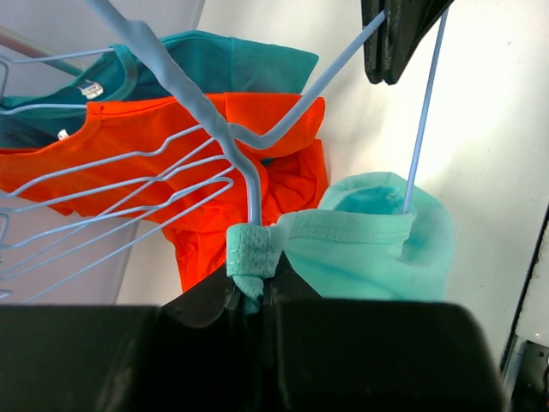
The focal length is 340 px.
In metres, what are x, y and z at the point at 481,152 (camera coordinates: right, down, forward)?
(0.291, -0.081, 0.458)

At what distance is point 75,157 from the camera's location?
429 mm

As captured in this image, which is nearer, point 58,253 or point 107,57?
point 107,57

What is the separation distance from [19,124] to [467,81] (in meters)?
0.633

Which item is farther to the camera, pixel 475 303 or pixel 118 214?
pixel 118 214

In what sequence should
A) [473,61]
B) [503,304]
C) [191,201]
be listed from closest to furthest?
[503,304]
[473,61]
[191,201]

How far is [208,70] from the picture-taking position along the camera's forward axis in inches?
16.75

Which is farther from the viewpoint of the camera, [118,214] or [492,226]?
[118,214]

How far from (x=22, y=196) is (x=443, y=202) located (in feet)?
2.124

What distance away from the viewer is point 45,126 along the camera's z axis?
18.45 inches

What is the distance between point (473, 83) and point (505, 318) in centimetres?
32.3

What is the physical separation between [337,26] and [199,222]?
0.434 m

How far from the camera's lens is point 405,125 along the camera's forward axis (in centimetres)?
51.2

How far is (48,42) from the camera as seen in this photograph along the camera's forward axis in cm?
55.0

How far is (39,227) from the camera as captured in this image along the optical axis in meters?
0.610

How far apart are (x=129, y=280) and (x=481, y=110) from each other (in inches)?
29.53

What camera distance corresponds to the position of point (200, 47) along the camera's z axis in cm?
39.4

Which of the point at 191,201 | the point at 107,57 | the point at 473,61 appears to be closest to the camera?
the point at 107,57

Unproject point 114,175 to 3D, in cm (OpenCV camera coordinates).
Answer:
(-23.1, -5.3, 49.3)

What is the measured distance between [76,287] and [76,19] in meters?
0.517

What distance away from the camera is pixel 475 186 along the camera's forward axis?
0.456 metres

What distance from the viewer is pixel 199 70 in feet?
1.389

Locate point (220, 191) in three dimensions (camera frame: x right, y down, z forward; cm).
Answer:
(-8.7, -3.4, 58.6)
